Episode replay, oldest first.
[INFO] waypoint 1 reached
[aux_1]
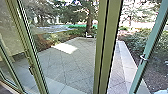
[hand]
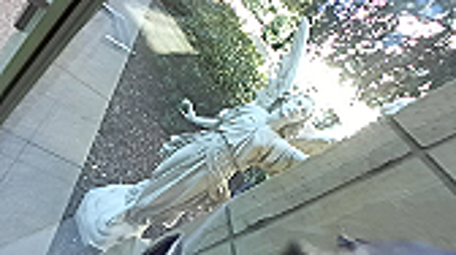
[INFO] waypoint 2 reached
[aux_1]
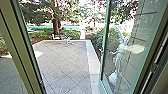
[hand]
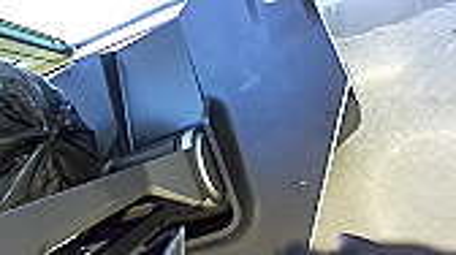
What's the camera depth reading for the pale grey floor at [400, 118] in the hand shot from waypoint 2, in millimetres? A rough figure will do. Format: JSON {"estimate_mm": 599}
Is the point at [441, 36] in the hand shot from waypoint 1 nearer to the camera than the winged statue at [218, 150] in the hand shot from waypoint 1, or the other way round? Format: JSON {"estimate": "point at [441, 36] in the hand shot from waypoint 1"}
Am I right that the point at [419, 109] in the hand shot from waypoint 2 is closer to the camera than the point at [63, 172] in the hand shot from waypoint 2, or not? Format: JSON {"estimate": false}
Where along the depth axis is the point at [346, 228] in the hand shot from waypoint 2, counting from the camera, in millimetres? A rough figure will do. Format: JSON {"estimate_mm": 633}
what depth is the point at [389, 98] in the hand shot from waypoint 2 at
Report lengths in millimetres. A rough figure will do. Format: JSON {"estimate_mm": 609}
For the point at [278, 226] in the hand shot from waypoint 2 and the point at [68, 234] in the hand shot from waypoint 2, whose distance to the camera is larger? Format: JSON {"estimate": "point at [278, 226] in the hand shot from waypoint 2"}
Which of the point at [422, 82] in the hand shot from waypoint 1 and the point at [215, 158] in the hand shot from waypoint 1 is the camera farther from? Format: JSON {"estimate": "point at [215, 158] in the hand shot from waypoint 1"}
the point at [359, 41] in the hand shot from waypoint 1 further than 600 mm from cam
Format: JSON {"estimate": false}
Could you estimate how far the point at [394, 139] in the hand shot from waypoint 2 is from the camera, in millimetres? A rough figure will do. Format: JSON {"estimate_mm": 602}
